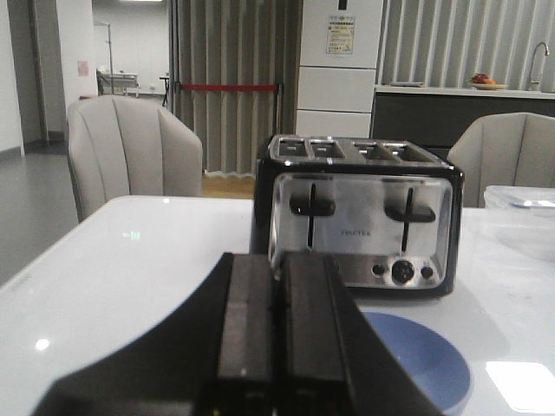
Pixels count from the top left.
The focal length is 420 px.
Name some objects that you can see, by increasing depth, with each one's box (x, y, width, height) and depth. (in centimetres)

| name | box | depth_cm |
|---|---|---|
| blue plate | [363, 312, 109, 104] | 37.3 |
| black silver toaster | [250, 135, 213, 161] | 50.2 |
| beige chair | [67, 95, 135, 126] | 149.1 |
| beige chair | [447, 113, 108, 94] | 166.4 |

